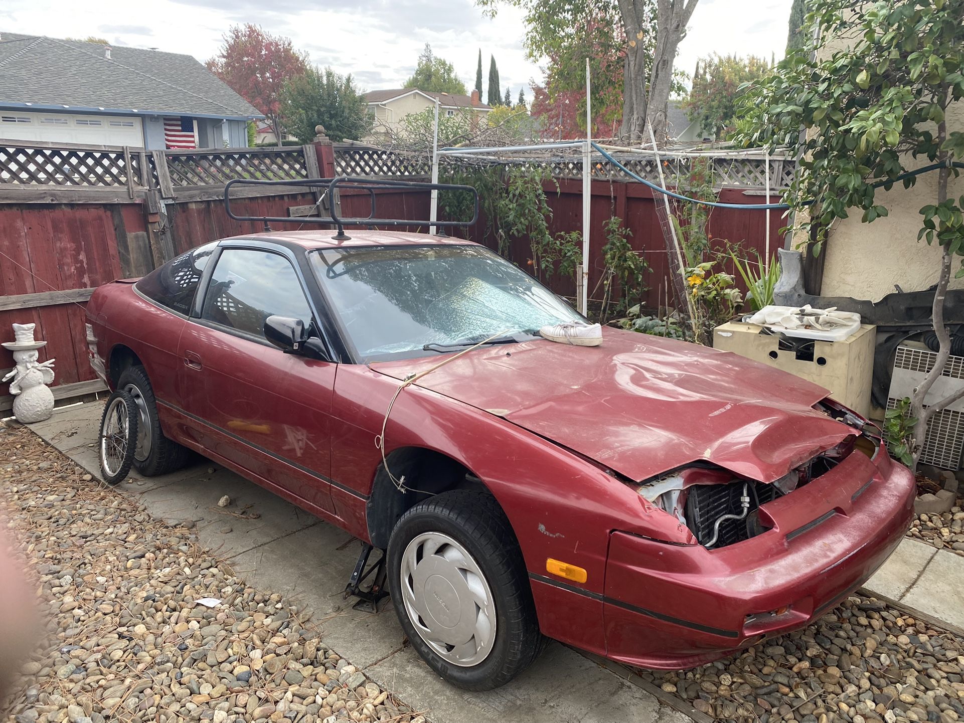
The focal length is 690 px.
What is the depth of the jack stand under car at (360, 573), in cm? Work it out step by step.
Opposite edges: (382, 550), (359, 609)
Real size: about 28.2 cm
Apparent size = sqrt((382 - 359)^2 + (609 - 550)^2) = 63 px
Distance from the camera = focal length * real size / apparent size = 690 * 28.2 / 63 = 308.9 cm
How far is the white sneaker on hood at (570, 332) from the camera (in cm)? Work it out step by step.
Opposite edges: (539, 332), (602, 335)
Real size: about 30.6 cm
Apparent size = sqrt((602 - 539)^2 + (335 - 332)^2) = 63 px
Distance from the camera = focal length * real size / apparent size = 690 * 30.6 / 63 = 335.1 cm
